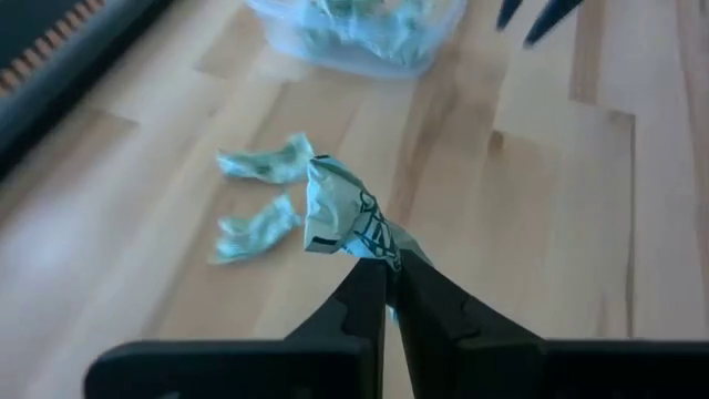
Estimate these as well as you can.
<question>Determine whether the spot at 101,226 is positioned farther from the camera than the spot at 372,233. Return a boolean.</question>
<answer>true</answer>
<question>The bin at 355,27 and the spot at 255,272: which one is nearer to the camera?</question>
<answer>spot at 255,272</answer>
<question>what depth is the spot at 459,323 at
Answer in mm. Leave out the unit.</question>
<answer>63</answer>
